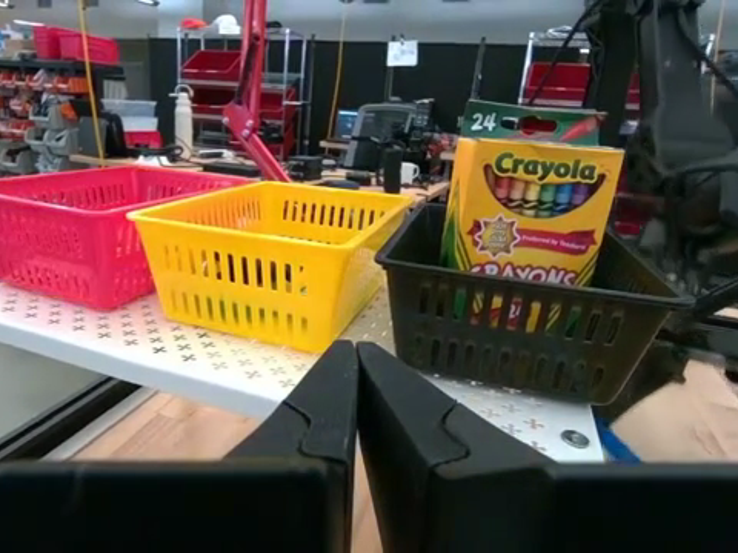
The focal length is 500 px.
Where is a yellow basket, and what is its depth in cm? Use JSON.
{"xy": [262, 248], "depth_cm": 21.4}
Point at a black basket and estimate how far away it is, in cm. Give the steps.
Position in the image: (565, 354)
Opposite edges: (388, 282), (658, 328)
Apparent span = sqrt((658 - 388)^2 + (328 - 282)^2) = 274 px
Real span ≈ 9.8 cm
Distance = focal length * real span / apparent span = 500 * 9.8 / 274 = 17.9 cm
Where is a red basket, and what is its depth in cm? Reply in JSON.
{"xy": [56, 238], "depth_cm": 25.2}
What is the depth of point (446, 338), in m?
0.206
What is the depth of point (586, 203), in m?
0.237
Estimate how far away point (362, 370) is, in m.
0.090
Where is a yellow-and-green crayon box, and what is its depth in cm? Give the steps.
Position in the image: (531, 197)
Opposite edges: (449, 196), (607, 220)
Apparent span = sqrt((607 - 449)^2 + (220 - 196)^2) = 160 px
Real span ≈ 7.6 cm
Distance = focal length * real span / apparent span = 500 * 7.6 / 160 = 23.8 cm
